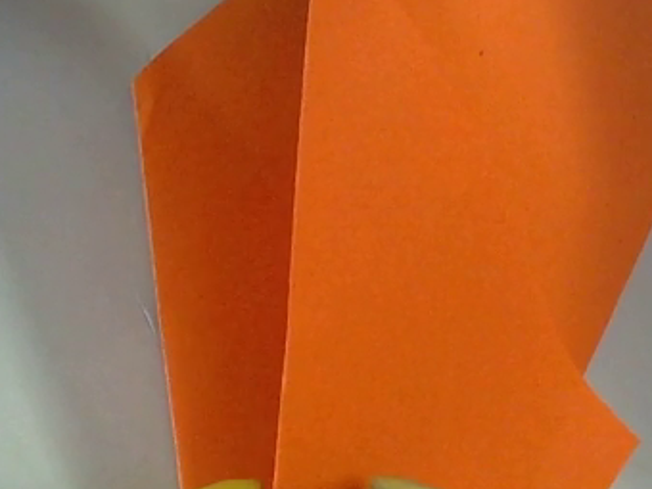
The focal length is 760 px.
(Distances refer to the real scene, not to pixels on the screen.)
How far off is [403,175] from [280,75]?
52 millimetres

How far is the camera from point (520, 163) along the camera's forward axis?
118 millimetres

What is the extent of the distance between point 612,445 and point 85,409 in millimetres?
93

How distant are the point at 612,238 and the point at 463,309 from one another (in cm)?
5.7

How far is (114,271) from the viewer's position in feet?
0.40

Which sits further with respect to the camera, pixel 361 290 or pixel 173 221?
pixel 173 221

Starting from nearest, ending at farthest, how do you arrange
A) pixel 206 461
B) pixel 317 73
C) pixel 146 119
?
pixel 317 73 → pixel 206 461 → pixel 146 119

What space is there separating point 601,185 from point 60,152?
9.7cm

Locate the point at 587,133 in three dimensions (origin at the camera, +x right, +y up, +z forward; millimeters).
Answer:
(46, 20, 135)

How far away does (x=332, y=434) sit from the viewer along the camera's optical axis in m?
0.09

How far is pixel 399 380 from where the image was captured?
0.10 m

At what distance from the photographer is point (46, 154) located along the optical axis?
0.409 ft

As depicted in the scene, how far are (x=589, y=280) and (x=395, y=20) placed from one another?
7.1 cm

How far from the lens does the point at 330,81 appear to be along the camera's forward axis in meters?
0.09

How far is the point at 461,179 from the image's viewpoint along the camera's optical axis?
0.10m

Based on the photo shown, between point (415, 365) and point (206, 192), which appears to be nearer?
point (415, 365)

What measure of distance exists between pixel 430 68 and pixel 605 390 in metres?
0.08

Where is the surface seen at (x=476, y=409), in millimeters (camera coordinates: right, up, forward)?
(22, -24, 109)

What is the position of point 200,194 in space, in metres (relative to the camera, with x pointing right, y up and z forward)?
(-0.021, 0.008, 0.127)

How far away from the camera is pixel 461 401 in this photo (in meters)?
0.11

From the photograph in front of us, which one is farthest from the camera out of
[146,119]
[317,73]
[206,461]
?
[146,119]

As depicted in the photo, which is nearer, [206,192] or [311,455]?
[311,455]

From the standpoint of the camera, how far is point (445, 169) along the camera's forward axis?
0.10 m
